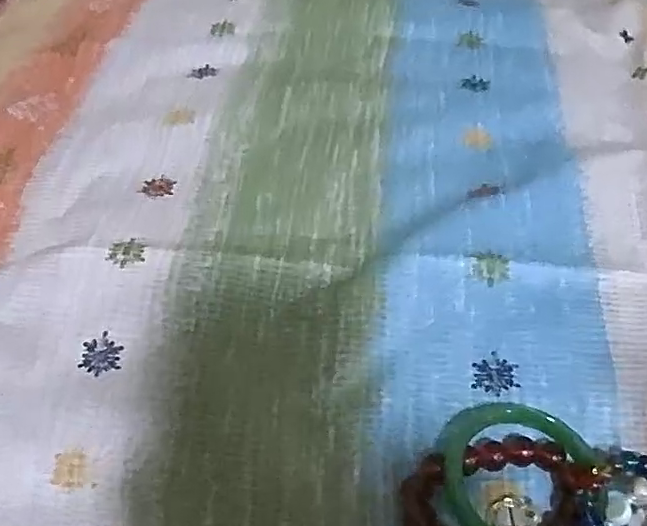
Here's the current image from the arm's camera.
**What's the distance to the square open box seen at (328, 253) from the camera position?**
I can't find the square open box in this picture.

